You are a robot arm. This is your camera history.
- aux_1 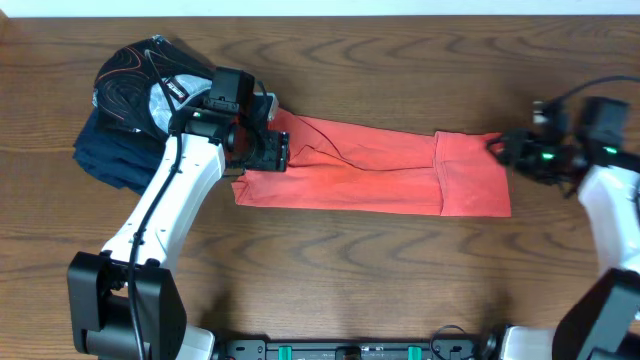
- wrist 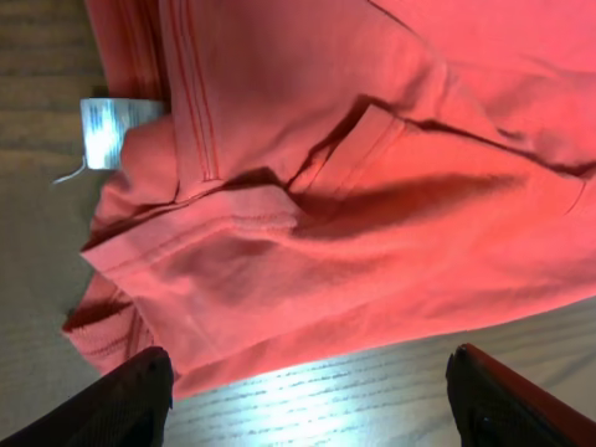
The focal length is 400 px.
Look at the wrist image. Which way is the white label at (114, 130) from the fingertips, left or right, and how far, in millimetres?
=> 87 to the left
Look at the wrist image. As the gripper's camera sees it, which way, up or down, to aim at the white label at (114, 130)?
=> up
